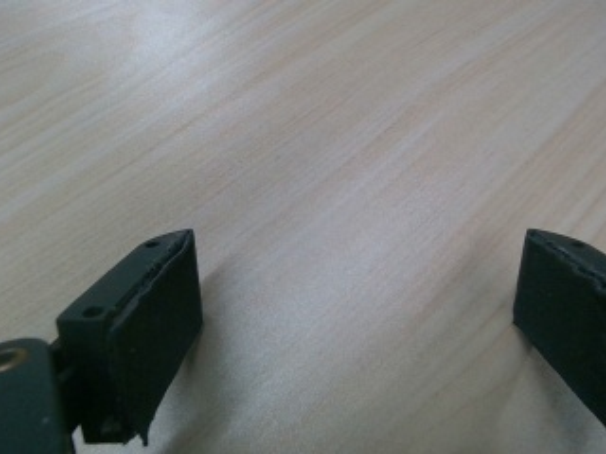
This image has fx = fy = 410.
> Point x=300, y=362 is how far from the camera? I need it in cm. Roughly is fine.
10 centimetres
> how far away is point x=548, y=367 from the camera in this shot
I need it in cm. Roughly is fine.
10 centimetres
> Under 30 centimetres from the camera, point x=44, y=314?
Yes
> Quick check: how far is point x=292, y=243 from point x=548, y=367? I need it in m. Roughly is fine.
0.07 metres
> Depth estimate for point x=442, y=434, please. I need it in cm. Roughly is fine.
9 centimetres
